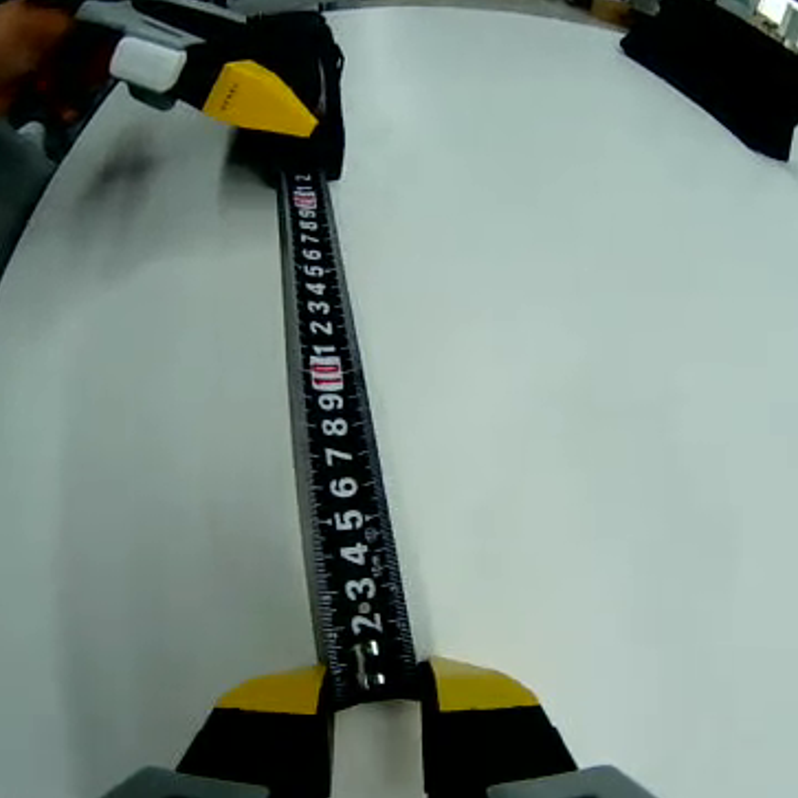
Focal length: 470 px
Verify: width of the black numbered blade > 4.9 centimetres? -> no
what depth is the black numbered blade at
Give it in cm. Round it. -> 13
